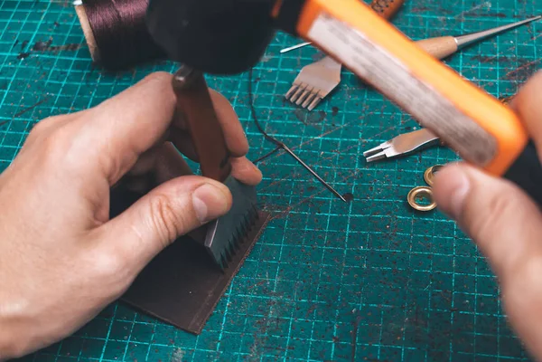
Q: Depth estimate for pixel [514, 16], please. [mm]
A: 490 millimeters
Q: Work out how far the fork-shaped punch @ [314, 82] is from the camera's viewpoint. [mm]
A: 470 millimeters
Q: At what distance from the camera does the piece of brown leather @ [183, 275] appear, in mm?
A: 419 millimeters
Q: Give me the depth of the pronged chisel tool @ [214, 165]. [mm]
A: 389 millimeters
